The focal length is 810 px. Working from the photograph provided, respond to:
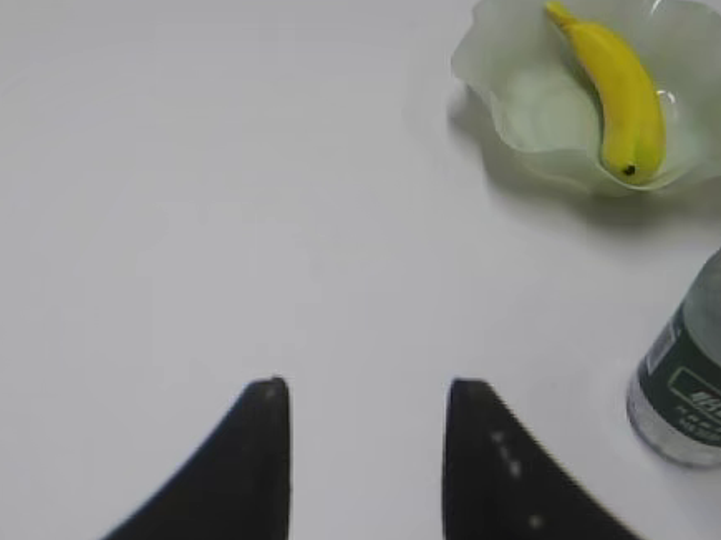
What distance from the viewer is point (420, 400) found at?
40.8cm

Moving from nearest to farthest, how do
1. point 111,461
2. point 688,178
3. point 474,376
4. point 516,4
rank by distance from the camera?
point 111,461
point 474,376
point 688,178
point 516,4

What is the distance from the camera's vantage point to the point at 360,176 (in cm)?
50.6

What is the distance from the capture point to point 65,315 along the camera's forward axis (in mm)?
420

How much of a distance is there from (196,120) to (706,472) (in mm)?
357

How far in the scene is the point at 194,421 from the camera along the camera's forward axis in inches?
15.34

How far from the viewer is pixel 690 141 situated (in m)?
0.552

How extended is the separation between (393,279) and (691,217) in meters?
0.197

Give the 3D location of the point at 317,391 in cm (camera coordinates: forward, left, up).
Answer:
(40.5, 2.1, -6.0)

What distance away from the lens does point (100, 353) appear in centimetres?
40.8

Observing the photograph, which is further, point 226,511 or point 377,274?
point 377,274

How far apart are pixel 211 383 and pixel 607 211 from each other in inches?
10.41

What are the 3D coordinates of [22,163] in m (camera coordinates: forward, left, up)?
(0.487, 0.203, 0.064)

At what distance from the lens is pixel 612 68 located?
0.544 metres

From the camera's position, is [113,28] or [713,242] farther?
[113,28]

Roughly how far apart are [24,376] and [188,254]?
0.347ft

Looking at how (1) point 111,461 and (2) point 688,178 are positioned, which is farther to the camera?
(2) point 688,178

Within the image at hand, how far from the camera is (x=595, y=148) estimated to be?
0.537m

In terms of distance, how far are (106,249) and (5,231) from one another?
57 millimetres

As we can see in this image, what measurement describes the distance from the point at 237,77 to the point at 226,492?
0.504 metres

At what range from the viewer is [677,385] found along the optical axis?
36.5cm

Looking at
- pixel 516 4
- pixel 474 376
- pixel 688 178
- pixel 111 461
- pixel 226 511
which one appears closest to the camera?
pixel 226 511

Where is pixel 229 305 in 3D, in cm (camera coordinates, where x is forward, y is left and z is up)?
(43.3, 7.0, -1.9)
